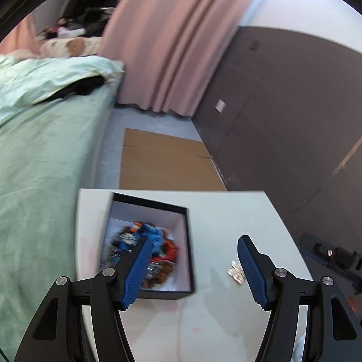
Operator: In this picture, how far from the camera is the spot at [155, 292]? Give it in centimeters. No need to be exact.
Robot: 14 cm.
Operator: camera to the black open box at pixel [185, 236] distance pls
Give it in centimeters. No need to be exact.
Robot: 21 cm.
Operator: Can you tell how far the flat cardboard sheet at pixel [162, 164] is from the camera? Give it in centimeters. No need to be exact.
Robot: 109 cm.
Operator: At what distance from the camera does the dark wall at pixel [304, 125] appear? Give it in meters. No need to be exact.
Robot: 0.62 m.
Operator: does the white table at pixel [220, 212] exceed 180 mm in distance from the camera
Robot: Yes.
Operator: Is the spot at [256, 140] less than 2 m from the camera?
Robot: Yes.
